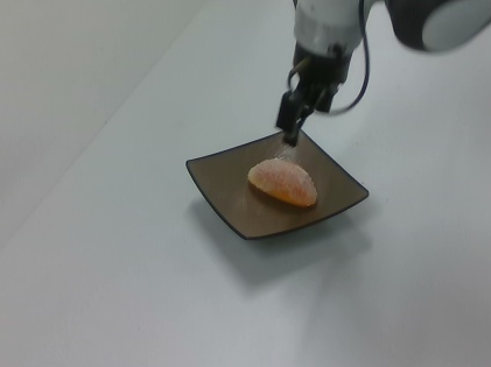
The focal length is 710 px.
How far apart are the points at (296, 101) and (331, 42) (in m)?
0.097
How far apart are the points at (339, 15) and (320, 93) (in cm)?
14.2
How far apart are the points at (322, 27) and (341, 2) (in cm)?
4.0
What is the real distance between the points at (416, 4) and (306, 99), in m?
0.230
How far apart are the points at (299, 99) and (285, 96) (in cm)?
2.0
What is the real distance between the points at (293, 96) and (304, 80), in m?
0.026
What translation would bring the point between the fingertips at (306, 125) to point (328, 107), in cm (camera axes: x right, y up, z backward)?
3.5, 2.6, -1.2
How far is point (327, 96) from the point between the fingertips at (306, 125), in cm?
5.3
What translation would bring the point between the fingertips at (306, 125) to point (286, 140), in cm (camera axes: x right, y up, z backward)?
-3.3, -2.3, 3.8
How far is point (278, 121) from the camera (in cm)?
96.2
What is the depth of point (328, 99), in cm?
104.4
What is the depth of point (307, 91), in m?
0.943
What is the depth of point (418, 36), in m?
0.775
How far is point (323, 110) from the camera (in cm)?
106.2
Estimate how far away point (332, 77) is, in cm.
92.3
